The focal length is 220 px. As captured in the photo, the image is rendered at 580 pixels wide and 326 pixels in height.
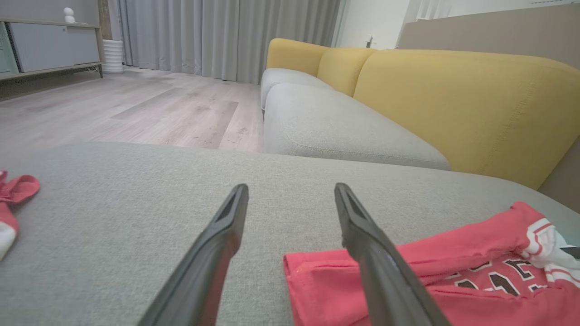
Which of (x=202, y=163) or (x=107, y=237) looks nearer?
(x=107, y=237)

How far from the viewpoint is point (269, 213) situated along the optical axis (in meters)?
0.25

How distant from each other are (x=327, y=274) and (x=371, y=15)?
264.6 centimetres

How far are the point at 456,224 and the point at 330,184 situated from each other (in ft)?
0.56

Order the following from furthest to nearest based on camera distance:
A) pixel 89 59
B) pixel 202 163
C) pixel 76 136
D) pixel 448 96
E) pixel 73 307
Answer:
pixel 89 59
pixel 76 136
pixel 448 96
pixel 202 163
pixel 73 307

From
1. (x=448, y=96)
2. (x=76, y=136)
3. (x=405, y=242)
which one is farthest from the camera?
(x=76, y=136)

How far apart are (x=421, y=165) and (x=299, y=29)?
3.32 meters

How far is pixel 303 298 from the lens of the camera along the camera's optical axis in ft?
0.48

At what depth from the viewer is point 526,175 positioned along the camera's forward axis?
663mm

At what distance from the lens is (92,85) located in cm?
196.7

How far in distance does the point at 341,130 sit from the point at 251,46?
10.472 feet

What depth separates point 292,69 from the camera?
261.8 centimetres

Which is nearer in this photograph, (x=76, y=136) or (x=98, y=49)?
(x=76, y=136)

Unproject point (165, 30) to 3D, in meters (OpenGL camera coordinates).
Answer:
(-1.742, 1.999, -3.013)

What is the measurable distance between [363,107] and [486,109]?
49.6 cm

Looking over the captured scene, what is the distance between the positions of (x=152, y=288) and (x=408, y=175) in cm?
41.7

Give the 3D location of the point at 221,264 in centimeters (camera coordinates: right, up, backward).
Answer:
(-2.2, -3.0, -7.2)

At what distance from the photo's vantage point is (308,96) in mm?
1063

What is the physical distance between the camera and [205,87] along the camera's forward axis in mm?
2662

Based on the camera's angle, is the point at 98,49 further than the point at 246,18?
No

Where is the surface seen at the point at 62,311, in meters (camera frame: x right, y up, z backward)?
(-0.151, -0.092, -0.136)

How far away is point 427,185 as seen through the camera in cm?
37.9

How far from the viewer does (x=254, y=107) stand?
2.18 m
